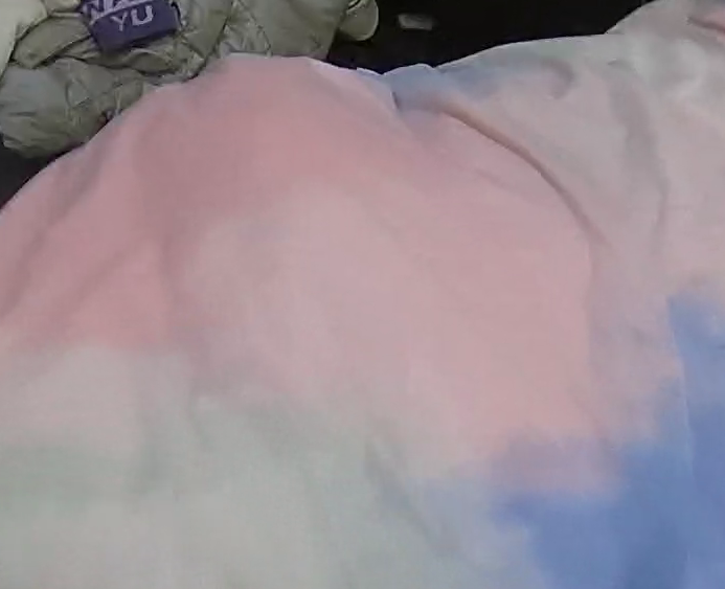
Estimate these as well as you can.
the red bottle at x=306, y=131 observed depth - no red bottle in view
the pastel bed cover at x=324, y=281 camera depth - 34.7 centimeters
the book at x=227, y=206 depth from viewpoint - can't see any book
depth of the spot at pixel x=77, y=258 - 36.2 centimeters
